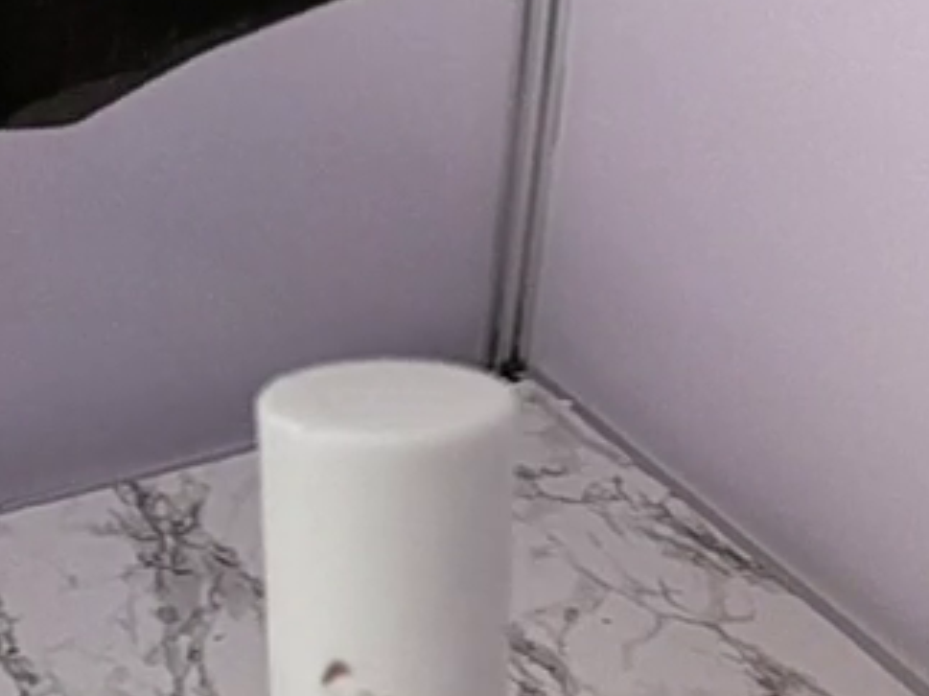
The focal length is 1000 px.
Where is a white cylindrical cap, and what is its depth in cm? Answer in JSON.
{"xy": [386, 455], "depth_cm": 5.4}
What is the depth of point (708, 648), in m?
0.573
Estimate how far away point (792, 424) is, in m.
0.634
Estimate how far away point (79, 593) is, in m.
0.596
